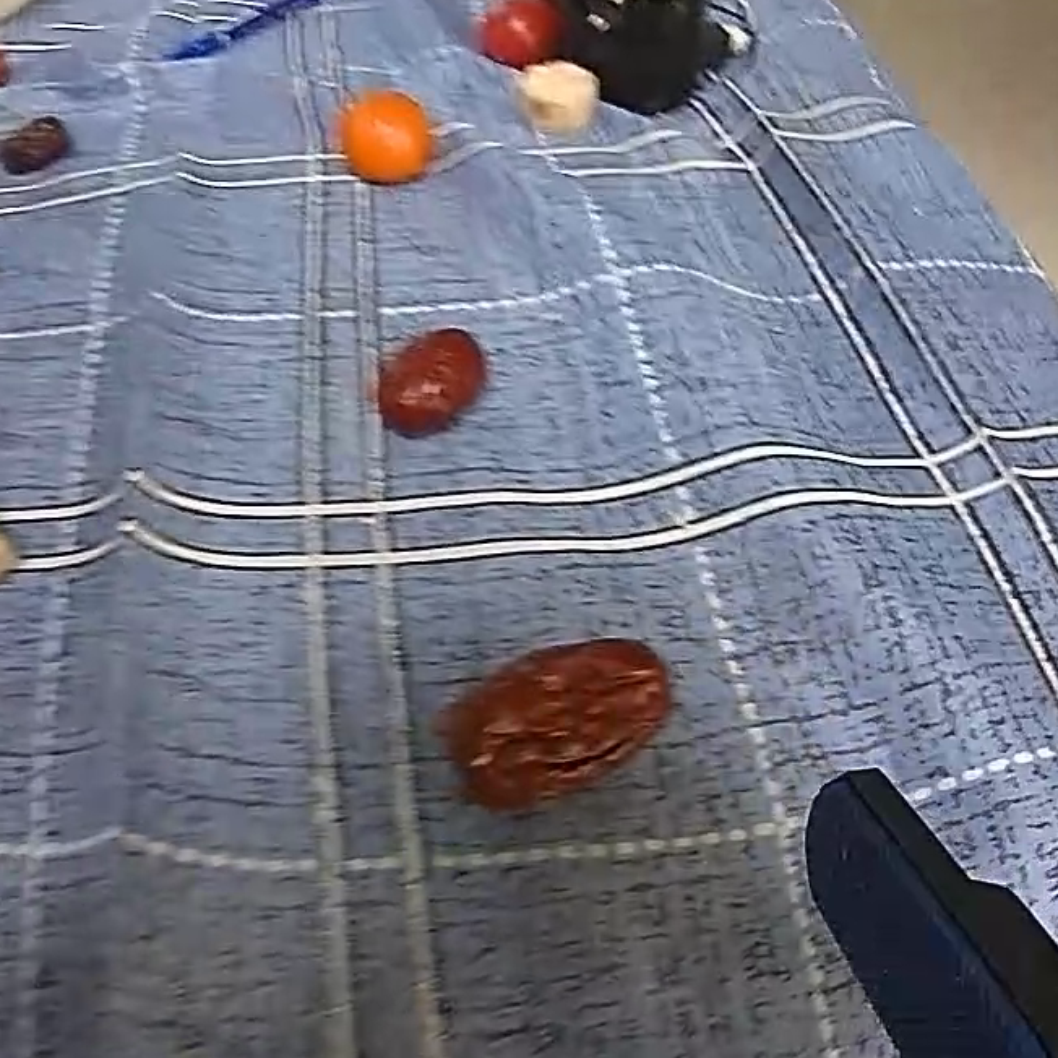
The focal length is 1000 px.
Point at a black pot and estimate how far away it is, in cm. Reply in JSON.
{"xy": [638, 15], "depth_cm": 31.2}
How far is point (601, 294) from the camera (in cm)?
26.9
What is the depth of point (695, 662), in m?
0.20
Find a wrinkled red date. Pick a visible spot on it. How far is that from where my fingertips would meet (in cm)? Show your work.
Where the fingertips would meet: at (401, 757), depth: about 12.9 cm
Wrinkled red date: at (557, 721), depth: about 17.3 cm
Ahead = object depth - fingertip depth = 17.3 - 12.9 = 4.4 cm
Right of the fingertips: about 2.8 cm
Down from the fingertips: about 0.6 cm
Total distance = sqrt(ahead^2 + right^2 + down^2) = sqrt(4.4^2 + 2.8^2 + 0.6^2) = 5.2 cm
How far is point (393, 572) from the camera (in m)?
0.22
